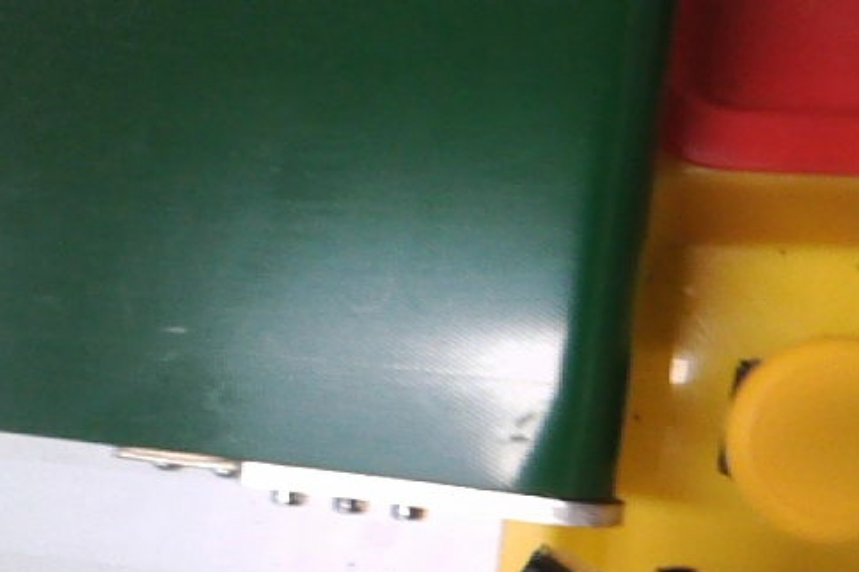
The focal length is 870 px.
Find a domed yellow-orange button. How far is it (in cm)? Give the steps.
Pixel: (838, 425)
Endpoints: (839, 338), (839, 540)
Apparent size = 540 − 338 = 202 px
Physical size ≈ 3.6 cm
Depth = focal length × physical size ÷ apparent size = 870 × 3.6 ÷ 202 = 15.5 cm
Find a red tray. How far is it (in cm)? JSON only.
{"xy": [835, 87], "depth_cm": 22.6}
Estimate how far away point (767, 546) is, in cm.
23.0
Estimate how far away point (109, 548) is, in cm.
27.5
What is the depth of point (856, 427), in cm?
15.5
